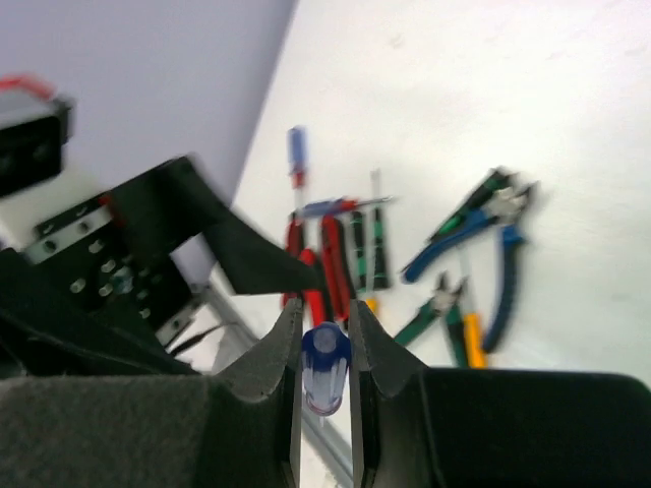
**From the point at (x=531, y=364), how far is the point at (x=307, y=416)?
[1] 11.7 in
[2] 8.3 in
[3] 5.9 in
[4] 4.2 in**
[1]

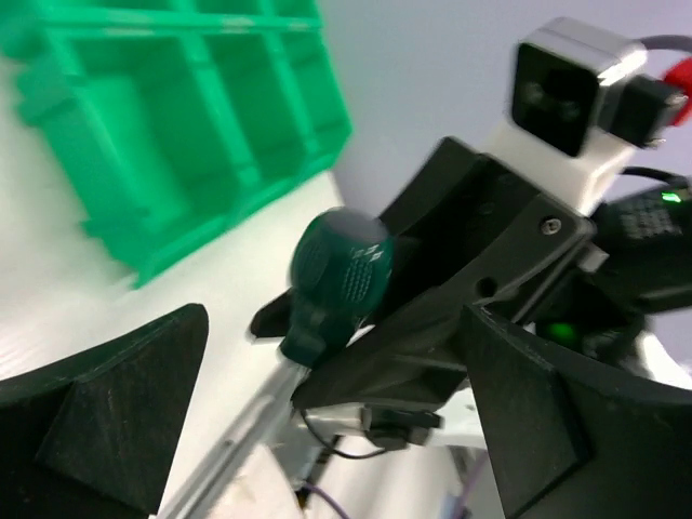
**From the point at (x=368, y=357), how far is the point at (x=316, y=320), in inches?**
1.0 in.

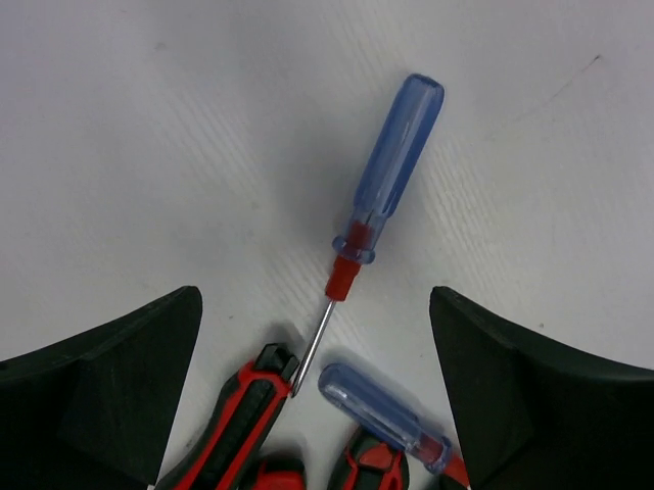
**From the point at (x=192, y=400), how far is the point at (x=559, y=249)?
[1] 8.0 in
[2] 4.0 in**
[1]

